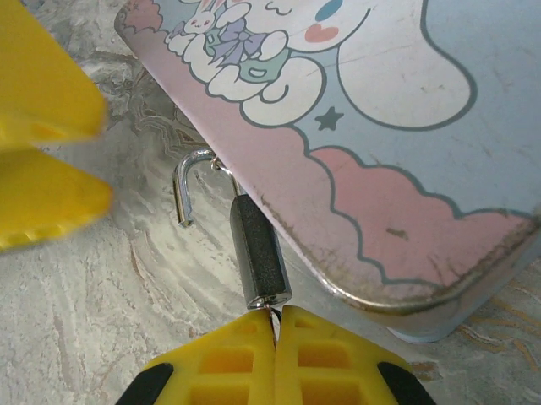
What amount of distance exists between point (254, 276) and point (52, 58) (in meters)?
0.091

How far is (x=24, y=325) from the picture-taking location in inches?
7.61

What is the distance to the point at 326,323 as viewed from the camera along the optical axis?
0.080 meters

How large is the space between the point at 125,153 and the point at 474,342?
0.223 metres

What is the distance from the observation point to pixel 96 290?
18.1 cm

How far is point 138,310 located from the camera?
16.3cm

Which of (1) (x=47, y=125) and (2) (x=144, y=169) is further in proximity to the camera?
(2) (x=144, y=169)

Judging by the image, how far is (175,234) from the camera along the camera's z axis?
0.574ft

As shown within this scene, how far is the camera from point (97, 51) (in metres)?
0.336

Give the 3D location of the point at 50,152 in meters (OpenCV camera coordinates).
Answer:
(-0.190, -0.043, 0.280)

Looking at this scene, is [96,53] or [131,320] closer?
[131,320]

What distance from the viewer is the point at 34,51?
96 millimetres

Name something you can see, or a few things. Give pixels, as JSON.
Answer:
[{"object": "shackle", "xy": [181, 186]}]

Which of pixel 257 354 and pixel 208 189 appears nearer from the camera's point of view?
pixel 257 354

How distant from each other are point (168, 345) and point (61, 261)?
10.8 centimetres

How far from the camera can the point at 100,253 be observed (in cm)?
19.4

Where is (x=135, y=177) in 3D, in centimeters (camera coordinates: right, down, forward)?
(-8.8, -1.6, 21.2)

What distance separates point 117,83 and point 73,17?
0.766 feet
